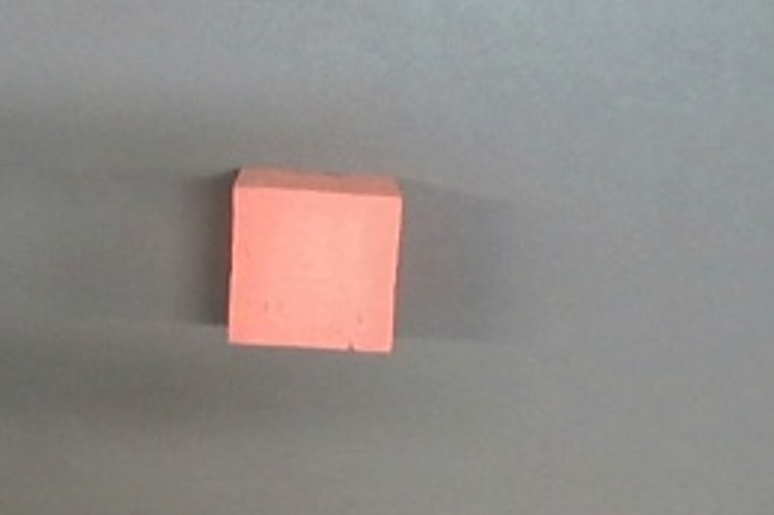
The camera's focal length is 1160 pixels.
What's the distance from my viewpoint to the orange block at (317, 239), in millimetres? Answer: About 425 millimetres.
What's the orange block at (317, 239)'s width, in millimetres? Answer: About 61 millimetres.
